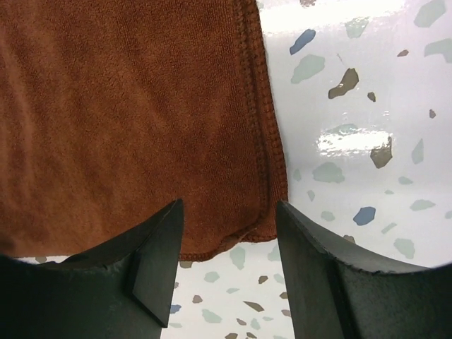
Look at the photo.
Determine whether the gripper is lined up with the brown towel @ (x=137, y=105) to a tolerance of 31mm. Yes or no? No
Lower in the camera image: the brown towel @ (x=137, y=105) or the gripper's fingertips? The gripper's fingertips
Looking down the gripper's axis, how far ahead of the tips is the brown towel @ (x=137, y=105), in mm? 68mm
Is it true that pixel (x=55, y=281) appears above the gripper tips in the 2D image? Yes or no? No
